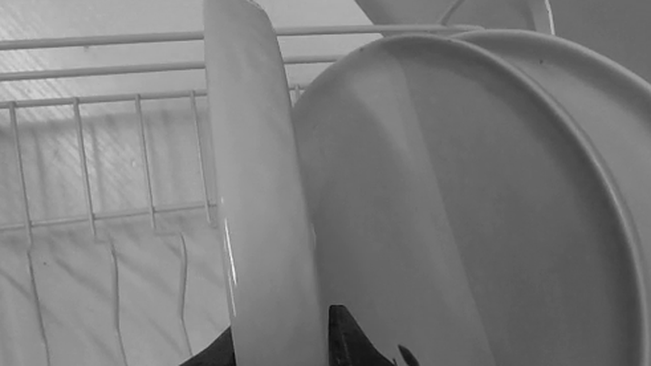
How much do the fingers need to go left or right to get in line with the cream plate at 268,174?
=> 0.004 meters to the left to line up with the cream plate at 268,174.
